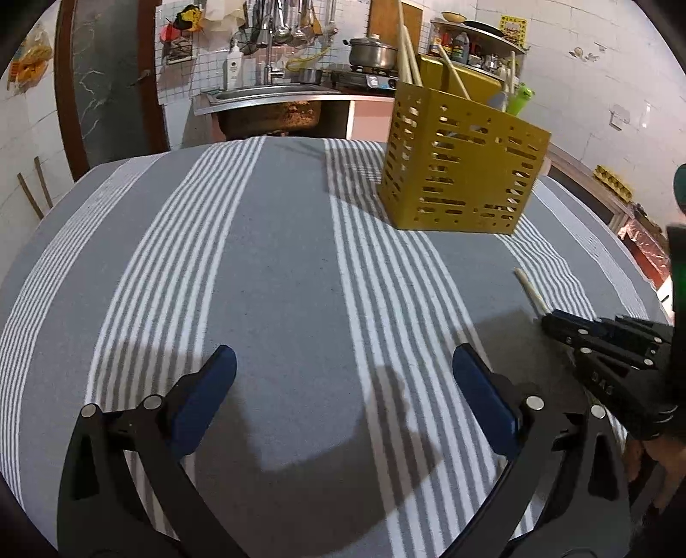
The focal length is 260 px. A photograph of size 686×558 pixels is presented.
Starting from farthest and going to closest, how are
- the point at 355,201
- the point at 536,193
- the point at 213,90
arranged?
the point at 213,90 → the point at 536,193 → the point at 355,201

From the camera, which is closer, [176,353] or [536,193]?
[176,353]

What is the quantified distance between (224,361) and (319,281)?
9.5 cm

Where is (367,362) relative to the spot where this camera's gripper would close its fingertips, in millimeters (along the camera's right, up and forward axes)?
(15, -16, 14)

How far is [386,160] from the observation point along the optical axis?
0.25m

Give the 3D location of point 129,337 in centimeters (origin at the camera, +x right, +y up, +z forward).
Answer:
(-14.1, -4.2, 12.9)

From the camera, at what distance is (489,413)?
7.2cm

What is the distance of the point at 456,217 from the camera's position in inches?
9.24

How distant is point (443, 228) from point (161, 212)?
0.934ft

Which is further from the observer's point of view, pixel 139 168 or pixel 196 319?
pixel 139 168

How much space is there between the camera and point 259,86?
1.03 meters

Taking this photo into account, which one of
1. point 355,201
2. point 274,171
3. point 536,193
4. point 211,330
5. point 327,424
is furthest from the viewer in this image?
point 536,193

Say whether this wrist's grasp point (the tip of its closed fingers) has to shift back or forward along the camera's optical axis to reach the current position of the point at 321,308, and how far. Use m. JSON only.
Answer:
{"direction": "forward", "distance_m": 0.036}

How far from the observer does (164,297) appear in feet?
0.51

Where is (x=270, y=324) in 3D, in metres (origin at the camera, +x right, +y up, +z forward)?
(-0.044, -0.031, 0.155)

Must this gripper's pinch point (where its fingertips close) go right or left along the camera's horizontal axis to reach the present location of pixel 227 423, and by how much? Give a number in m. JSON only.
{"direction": "left", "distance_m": 0.058}

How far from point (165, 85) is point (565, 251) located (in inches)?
63.19

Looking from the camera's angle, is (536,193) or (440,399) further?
(536,193)

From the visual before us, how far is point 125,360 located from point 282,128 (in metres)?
1.04

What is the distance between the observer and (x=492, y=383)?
77 mm

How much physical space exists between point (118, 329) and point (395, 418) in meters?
0.19

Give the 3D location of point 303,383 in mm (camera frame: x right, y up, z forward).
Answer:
(-21, -59, 132)

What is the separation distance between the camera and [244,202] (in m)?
0.24

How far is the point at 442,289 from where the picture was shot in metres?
0.19

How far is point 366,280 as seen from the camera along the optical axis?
18.7cm

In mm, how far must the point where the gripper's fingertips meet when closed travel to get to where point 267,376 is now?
46

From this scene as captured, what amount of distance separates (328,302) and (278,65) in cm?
145.0
